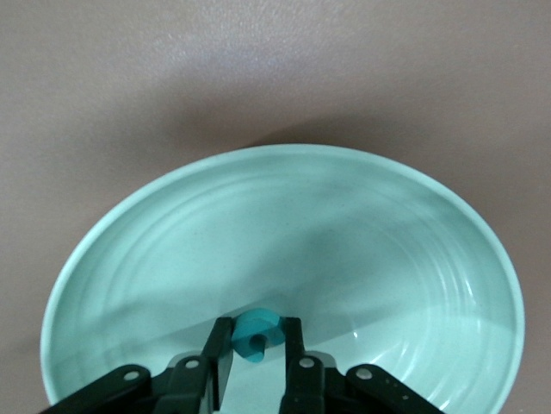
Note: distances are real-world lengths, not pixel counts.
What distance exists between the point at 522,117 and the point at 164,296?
6.49 inches

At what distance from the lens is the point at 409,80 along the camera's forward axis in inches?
4.94

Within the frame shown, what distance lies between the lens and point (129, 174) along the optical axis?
0.429 feet

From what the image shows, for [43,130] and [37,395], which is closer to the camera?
[43,130]

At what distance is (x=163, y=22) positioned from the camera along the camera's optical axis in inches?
4.49

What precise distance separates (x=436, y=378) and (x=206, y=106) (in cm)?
16.3

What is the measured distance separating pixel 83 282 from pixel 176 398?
0.204 feet

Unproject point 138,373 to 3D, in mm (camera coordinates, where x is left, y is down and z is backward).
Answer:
(46, 53, -109)

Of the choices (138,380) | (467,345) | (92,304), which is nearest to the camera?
(138,380)

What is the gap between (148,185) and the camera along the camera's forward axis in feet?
0.358

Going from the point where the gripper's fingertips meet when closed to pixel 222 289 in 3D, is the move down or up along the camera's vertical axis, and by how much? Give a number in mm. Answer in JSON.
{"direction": "up", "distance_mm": 28}

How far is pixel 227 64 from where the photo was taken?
12.0cm

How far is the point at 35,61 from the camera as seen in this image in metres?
0.115

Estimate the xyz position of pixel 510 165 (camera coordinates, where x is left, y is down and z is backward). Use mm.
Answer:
(-98, -19, -139)

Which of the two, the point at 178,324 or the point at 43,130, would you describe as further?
the point at 178,324

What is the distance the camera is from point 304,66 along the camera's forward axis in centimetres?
12.2

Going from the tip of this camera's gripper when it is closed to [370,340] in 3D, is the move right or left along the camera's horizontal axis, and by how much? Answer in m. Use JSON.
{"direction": "right", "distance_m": 0.054}

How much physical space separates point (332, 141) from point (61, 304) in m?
0.120

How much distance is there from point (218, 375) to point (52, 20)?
0.138 m

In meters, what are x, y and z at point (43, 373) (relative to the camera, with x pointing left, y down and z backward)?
(0.091, 0.063, -0.128)

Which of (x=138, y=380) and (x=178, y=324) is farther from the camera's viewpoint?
(x=178, y=324)

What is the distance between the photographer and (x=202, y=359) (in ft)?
0.393

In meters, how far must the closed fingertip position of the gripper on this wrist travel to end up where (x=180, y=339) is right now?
0.037

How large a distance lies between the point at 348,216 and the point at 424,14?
0.078 meters

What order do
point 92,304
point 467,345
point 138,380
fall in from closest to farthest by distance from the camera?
point 138,380 < point 92,304 < point 467,345

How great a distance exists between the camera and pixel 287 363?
0.123m

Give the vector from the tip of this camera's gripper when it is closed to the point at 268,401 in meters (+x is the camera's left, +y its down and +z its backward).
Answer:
(-0.005, 0.033, -0.001)
